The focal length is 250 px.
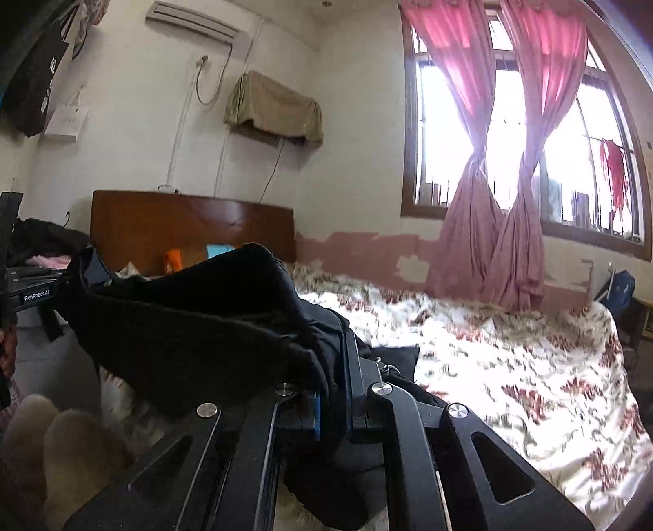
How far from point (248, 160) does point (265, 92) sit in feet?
1.755

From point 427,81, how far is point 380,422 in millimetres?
2007

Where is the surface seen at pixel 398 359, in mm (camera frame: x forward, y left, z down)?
(502, -151, 177)

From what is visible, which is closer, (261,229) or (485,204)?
(485,204)

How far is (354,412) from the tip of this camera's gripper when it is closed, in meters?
0.061

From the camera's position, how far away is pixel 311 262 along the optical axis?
196.2cm

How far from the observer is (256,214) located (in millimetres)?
1658

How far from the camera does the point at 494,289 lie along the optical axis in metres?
1.119

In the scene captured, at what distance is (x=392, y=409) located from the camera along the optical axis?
66 mm

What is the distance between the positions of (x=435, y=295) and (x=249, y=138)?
1.628m

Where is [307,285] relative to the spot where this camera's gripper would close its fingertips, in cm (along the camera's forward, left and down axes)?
(135.1, 12.2, 2.1)

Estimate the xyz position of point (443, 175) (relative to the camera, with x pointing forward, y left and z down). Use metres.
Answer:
(1.375, -0.720, -0.626)

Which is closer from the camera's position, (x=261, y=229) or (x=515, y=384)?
(x=515, y=384)

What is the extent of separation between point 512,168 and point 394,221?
0.845 m

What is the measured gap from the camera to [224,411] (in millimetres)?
68

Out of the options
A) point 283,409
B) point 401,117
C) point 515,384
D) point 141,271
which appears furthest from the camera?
point 401,117

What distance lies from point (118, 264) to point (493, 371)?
5.093ft

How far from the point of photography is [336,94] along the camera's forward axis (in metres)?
1.710

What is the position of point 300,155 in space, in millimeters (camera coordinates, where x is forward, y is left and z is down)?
(1948, 229, -1018)

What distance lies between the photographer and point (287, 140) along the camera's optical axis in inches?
71.55

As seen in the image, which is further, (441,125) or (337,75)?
(337,75)

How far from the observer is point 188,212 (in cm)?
126.0

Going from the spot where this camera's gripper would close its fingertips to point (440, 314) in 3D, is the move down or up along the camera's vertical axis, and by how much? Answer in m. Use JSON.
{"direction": "down", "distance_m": 0.131}

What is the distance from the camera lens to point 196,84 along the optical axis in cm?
110.8

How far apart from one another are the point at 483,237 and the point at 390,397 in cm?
136.7

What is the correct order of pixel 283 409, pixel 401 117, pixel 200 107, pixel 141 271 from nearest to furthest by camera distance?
pixel 283 409, pixel 141 271, pixel 200 107, pixel 401 117

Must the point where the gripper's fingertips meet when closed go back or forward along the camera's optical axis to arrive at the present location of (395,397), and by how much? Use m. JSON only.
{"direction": "back", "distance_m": 0.058}
